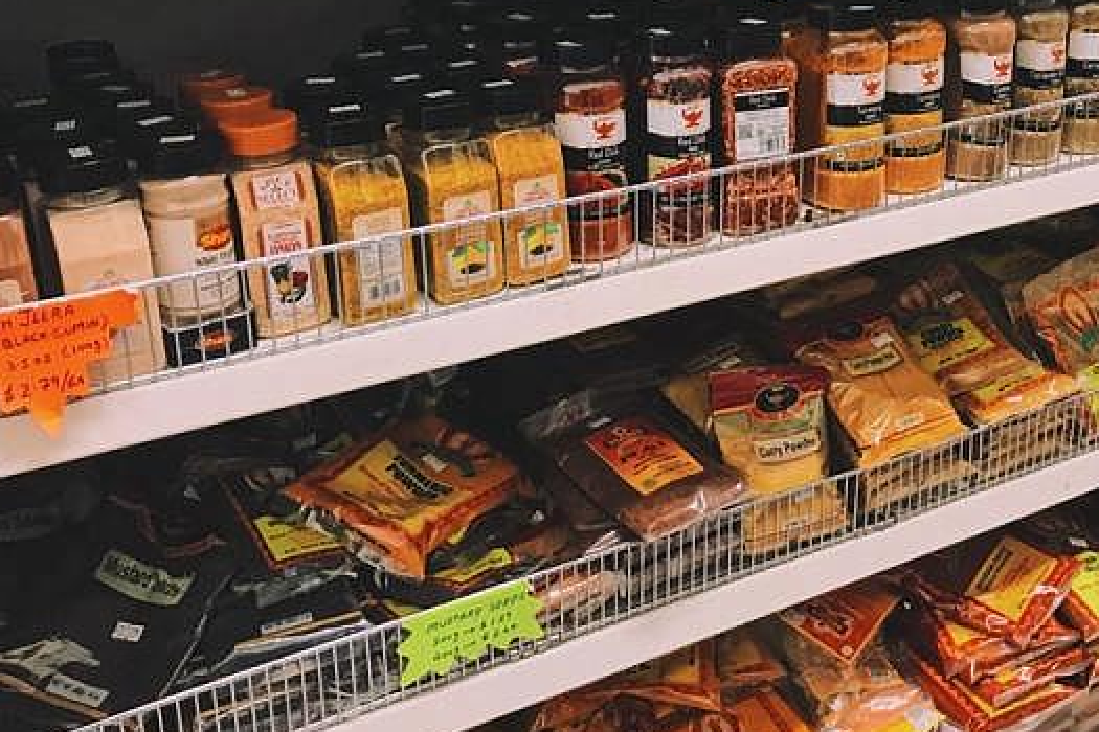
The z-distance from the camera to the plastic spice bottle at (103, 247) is 1.14 m.
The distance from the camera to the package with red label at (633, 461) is 1.44 m.
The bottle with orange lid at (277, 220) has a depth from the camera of 1.20 m.
